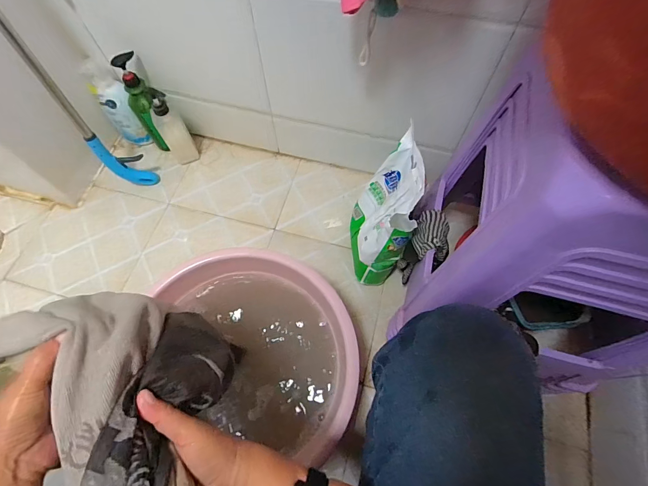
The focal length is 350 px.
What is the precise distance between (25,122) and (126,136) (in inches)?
9.27

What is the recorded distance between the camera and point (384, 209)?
28.71 inches

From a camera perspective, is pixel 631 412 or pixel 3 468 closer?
pixel 3 468

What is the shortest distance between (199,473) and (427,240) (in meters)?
0.46

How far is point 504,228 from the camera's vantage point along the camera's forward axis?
0.39 m

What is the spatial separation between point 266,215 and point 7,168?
78.9 cm

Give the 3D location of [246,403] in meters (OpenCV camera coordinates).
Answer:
(-0.136, 0.280, 0.605)

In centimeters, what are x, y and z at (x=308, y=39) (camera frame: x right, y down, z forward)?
(-3.1, -42.4, 72.2)

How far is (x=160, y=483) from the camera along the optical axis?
11.07 inches

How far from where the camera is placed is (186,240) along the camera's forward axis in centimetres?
88.0

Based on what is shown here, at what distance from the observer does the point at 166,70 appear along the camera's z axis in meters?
0.85

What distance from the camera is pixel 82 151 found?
911 millimetres

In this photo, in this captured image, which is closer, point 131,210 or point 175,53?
point 175,53

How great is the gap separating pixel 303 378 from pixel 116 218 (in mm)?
652

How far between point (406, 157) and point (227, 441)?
57.2 centimetres

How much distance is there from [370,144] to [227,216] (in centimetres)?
40.8

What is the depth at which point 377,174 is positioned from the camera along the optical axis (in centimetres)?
76.3

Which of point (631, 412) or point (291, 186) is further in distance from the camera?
point (291, 186)

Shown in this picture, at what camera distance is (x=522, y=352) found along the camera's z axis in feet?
1.19

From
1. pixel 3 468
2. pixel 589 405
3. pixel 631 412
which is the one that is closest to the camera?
pixel 3 468

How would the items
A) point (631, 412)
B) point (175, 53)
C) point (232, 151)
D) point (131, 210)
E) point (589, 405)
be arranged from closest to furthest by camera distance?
point (631, 412), point (589, 405), point (175, 53), point (131, 210), point (232, 151)

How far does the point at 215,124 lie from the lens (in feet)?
3.17

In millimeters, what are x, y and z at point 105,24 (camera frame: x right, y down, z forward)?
(-488, -489, 776)
